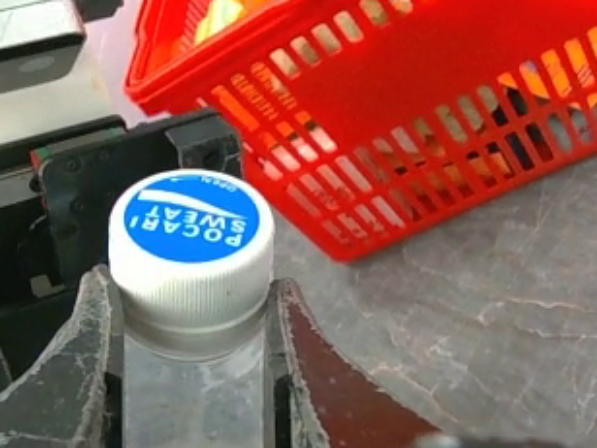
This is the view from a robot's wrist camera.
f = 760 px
Input: The point at column 278, row 239 and the point at column 179, row 402: distance in cm? Answer in a sentence.
Output: distance from the point at column 278, row 239 to the point at column 179, row 402 is roughly 57.8 centimetres
Input: Between the point at column 342, row 84 and the point at column 528, row 437, how far is it in cm? Answer in a sentence.
Output: Between the point at column 528, row 437 and the point at column 342, row 84, the distance is 24.2 centimetres.
Input: Depth estimate for the point at column 375, row 68, please. Report lengths in cm. Answer in a sentence.
Output: Along the camera's viewing axis, the point at column 375, row 68 is 49.5 centimetres out.
Input: Depth estimate for the point at column 446, row 365, please. Report lengths in cm. Answer in a sentence.
Output: The distance between the lens and the point at column 446, row 365 is 52.0 centimetres.
Input: From this vantage point, how far off is the point at column 95, row 441 in cm? Answer in a sentence.
Output: The camera sees the point at column 95, row 441 at a depth of 8.1 centimetres.
Input: How far is the point at column 95, row 441 away from the point at column 375, row 68 in cm? Answer in a sentence.
Output: The distance of the point at column 95, row 441 from the point at column 375, row 68 is about 43.8 centimetres.
Input: Guess how far the point at column 179, row 402 is from the lens. Report lengths in cm. Answer in a sentence.
Output: The camera sees the point at column 179, row 402 at a depth of 13.8 centimetres.
Input: Can you tell how far the point at column 278, row 239 is from the camera in cm? Answer in a sentence.
Output: The point at column 278, row 239 lies at roughly 71.6 centimetres from the camera.
